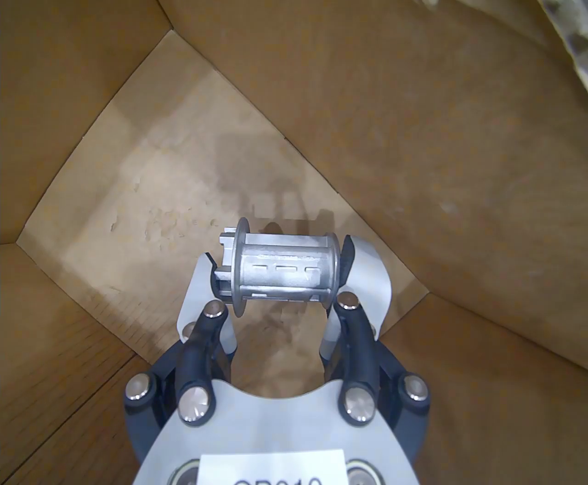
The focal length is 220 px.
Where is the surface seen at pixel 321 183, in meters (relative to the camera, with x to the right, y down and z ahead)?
(0.025, -0.043, 0.172)

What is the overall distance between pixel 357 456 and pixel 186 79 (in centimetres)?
22.5

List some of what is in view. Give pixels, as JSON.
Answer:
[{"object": "box", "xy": [460, 161]}]

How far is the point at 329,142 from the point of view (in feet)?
0.399

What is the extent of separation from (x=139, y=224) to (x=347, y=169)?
159mm

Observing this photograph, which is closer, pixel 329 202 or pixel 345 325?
pixel 345 325

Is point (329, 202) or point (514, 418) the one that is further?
point (329, 202)

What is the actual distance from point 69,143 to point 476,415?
30.7cm

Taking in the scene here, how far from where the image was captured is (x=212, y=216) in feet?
0.566

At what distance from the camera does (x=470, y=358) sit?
4.97 inches

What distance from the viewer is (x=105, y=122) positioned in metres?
0.161

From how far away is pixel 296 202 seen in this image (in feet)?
0.569

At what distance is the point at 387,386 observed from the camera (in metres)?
0.071

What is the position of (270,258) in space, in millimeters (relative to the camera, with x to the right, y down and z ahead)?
(-8, 9, 102)

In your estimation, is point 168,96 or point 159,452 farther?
point 168,96

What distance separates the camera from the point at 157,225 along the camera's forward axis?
0.172 metres

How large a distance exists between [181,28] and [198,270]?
16.7 centimetres

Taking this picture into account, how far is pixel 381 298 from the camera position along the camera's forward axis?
8.7 centimetres
